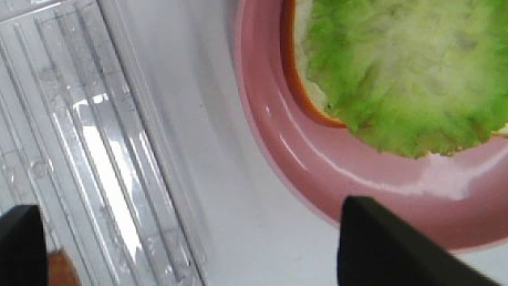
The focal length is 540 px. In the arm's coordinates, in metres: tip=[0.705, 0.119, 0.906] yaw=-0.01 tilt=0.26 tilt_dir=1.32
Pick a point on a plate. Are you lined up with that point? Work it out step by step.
Plate: pixel (474, 197)
Going straight down, the gripper lands at: (161, 119)
Gap right in the picture ≈ 0.170 m
Gap up in the picture ≈ -0.040 m
Picture right, in the arm's axes = (cos(yaw), sin(yaw)) = (cos(-0.01), sin(-0.01)) = (1.000, -0.010)
Picture up, in the arm's axes = (-sin(yaw), cos(yaw)) = (0.010, 1.000)
Move = gap right * picture right + gap up * picture up = 0.170 * (1.000, -0.010) + (-0.040) * (0.010, 1.000) = (0.170, -0.042) m
Target = tip + move = (0.705, 0.119) + (0.170, -0.042) = (0.875, 0.077) m
Length of the move = sqrt(0.170^2 + (-0.042)^2) = 0.175 m
Lined up (within 0.02 m)? 0.175 >= 0.02, so no
